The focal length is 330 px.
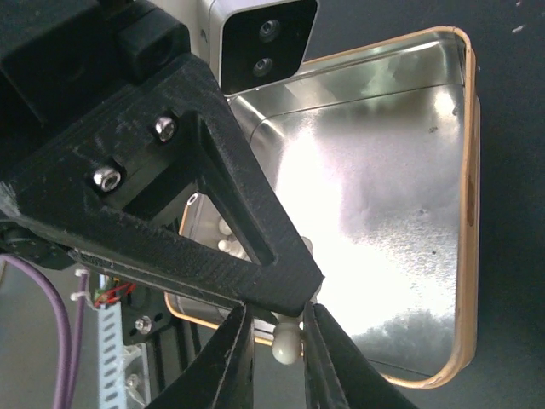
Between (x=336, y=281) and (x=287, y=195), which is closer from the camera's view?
(x=336, y=281)

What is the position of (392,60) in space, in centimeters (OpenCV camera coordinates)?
(7.8, -9.0, 20.7)

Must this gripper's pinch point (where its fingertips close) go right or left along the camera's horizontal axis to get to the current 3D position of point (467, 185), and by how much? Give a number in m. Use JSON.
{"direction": "right", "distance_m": 0.087}

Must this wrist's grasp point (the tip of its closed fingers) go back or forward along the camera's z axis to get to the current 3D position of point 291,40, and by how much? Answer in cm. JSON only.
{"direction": "forward", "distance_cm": 3.5}

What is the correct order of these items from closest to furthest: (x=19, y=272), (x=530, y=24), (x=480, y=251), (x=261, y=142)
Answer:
1. (x=480, y=251)
2. (x=530, y=24)
3. (x=261, y=142)
4. (x=19, y=272)

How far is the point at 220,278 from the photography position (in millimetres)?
86

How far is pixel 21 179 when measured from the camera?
74 mm

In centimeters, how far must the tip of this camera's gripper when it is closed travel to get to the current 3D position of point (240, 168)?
4.5

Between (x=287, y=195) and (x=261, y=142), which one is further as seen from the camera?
(x=261, y=142)

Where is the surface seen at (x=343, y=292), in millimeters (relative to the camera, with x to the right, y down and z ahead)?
(48, 56, 215)

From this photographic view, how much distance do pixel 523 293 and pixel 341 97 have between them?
17.1 centimetres

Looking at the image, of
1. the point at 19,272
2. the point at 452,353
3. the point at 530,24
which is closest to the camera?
the point at 452,353

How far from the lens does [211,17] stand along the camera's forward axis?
0.11 m

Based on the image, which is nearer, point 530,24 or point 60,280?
point 530,24

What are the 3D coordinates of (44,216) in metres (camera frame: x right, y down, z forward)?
(-0.051, 0.002, 0.075)

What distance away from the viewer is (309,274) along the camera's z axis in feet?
0.31

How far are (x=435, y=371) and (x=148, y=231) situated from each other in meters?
0.17

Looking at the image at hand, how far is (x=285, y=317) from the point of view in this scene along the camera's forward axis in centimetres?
9.6

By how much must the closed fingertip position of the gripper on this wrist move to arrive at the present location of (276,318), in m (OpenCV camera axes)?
(-0.001, 0.000, 0.003)

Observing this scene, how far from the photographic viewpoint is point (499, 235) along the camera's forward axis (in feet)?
0.59

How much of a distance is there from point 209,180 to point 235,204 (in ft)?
0.07

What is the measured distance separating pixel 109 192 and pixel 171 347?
0.782 ft

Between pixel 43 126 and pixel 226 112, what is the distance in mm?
46

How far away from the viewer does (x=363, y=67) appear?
0.22m

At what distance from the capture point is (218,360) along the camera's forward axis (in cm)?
6.1

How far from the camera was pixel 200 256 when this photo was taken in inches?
3.39

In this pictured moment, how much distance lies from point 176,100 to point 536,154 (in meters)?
0.20
